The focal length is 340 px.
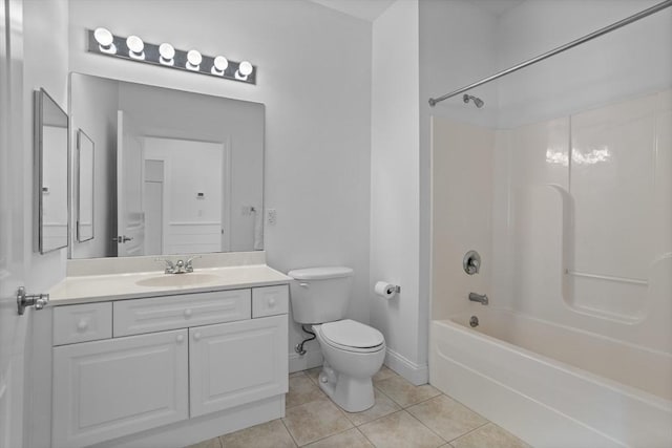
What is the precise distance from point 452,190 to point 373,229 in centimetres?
68

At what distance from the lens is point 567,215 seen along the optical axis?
7.47ft

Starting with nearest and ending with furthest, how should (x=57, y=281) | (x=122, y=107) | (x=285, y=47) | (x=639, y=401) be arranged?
(x=639, y=401) < (x=57, y=281) < (x=122, y=107) < (x=285, y=47)

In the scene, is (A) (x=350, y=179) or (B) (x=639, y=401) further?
(A) (x=350, y=179)

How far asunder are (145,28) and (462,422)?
288 cm

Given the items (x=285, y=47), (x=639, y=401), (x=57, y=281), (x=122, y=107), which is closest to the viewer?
(x=639, y=401)

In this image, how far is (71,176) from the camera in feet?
5.90

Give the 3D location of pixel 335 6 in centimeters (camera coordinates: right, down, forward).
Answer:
(0, -162, 254)

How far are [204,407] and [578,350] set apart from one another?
2198 mm

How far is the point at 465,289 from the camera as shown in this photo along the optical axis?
2471mm

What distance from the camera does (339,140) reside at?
8.61 feet

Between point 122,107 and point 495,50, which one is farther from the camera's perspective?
point 495,50

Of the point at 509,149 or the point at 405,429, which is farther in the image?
the point at 509,149

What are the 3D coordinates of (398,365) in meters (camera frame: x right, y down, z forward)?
(0.45, 1.01, 2.43)

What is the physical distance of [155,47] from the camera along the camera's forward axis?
202 centimetres

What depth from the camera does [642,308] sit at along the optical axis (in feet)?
6.30

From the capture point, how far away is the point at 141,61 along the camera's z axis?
1982 millimetres

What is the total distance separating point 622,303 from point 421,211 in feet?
4.16

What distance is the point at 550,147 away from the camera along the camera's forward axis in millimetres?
2365

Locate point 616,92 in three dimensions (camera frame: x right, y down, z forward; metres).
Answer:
(1.68, -0.78, 2.04)

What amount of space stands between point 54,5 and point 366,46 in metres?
1.96

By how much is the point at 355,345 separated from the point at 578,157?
73.3 inches

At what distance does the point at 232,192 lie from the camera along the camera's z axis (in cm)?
223
